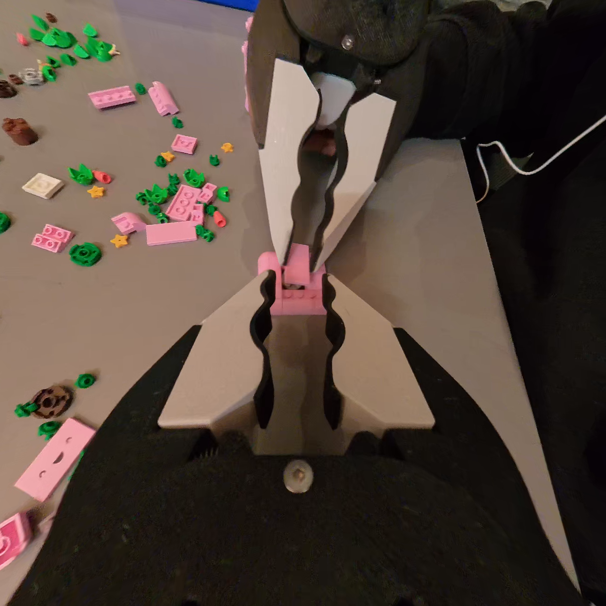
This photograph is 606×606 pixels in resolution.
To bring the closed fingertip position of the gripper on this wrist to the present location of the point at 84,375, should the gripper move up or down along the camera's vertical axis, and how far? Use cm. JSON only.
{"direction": "down", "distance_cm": 5.3}

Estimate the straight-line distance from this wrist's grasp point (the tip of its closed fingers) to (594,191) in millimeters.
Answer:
203

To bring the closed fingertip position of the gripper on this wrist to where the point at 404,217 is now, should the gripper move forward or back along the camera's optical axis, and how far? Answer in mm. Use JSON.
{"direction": "forward", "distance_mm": 72}

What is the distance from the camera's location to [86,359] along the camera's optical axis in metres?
0.14

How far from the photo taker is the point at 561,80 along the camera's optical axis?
0.23 m

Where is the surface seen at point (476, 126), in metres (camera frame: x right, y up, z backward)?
(0.176, 0.180, -0.259)

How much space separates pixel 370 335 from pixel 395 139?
119 mm

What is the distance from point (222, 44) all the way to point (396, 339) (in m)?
0.38

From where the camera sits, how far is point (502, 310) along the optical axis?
20.2cm

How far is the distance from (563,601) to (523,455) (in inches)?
6.44

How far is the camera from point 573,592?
0.04 metres

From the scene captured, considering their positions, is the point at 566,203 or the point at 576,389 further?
the point at 566,203

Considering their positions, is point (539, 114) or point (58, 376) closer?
point (58, 376)

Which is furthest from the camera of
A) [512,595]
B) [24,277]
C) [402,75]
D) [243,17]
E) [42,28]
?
[243,17]

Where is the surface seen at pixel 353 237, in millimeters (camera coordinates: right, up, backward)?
(41, 53, -208)

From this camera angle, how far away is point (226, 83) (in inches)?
10.17

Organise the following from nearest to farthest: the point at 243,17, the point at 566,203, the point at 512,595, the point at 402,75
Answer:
the point at 512,595 < the point at 402,75 < the point at 566,203 < the point at 243,17

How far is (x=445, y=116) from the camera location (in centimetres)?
24.5

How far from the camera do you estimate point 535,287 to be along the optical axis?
7.29 inches

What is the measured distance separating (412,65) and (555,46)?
205 mm

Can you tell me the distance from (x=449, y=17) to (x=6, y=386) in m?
0.41

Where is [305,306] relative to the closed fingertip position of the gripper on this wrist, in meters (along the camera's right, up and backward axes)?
(0.001, -0.017, -0.017)

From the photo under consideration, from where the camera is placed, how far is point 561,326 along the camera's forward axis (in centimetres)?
16.6

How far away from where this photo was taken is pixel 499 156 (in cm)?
28.5

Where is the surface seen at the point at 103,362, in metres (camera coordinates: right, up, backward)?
(-0.114, -0.034, -0.145)

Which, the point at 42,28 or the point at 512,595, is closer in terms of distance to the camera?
the point at 512,595

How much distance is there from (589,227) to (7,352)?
35.9 cm
